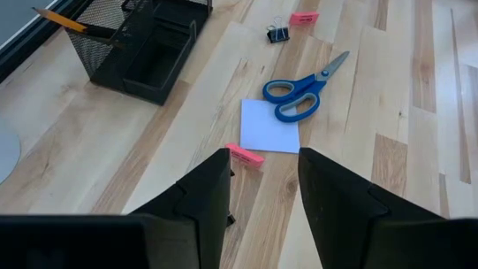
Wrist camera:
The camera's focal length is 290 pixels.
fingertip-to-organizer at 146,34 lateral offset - 14.2 cm left
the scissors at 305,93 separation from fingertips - 31.5 cm
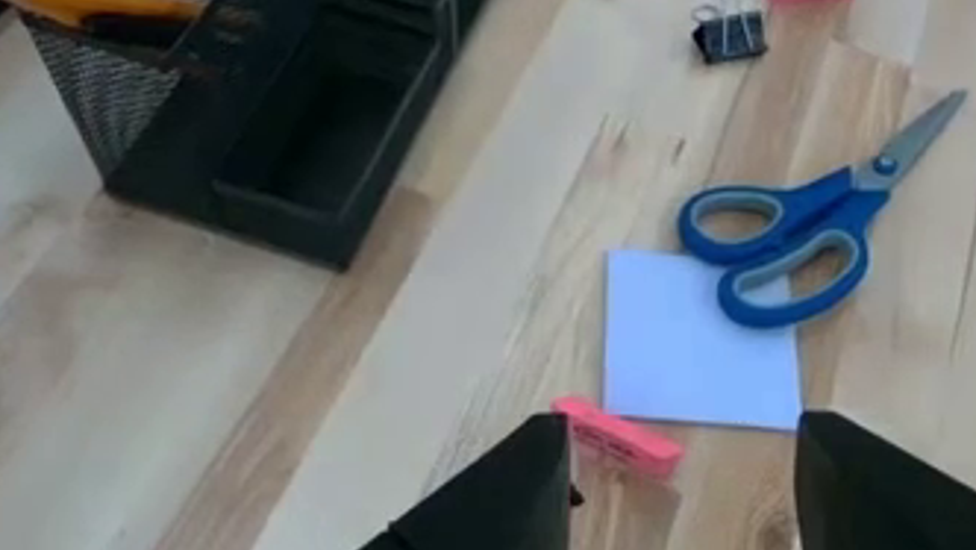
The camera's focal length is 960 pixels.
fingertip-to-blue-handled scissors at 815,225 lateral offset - 8.0 cm right
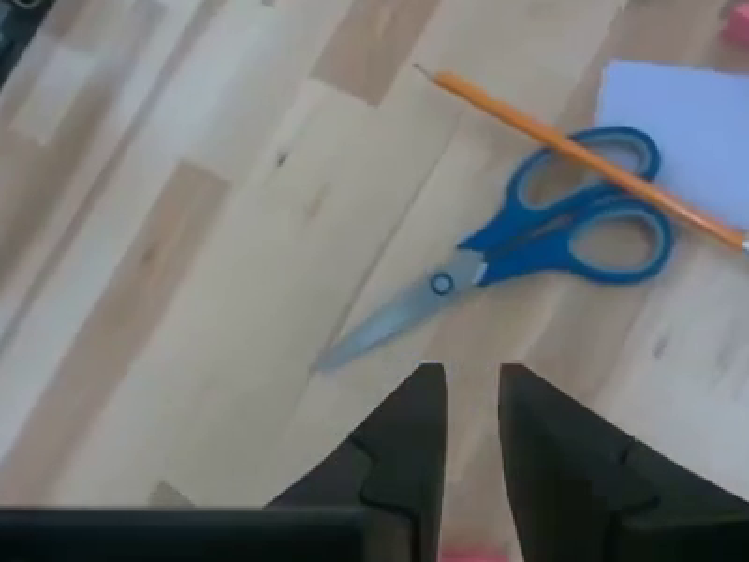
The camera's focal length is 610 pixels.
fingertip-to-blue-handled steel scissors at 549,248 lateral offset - 5.2 cm right
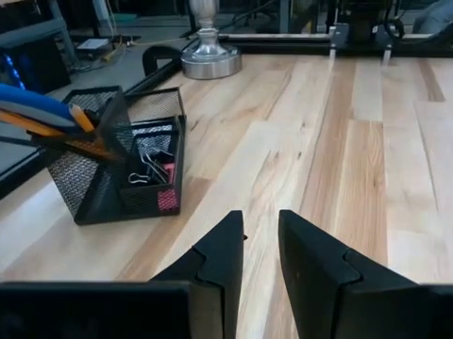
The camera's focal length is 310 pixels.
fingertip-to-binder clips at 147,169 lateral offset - 10.7 cm left
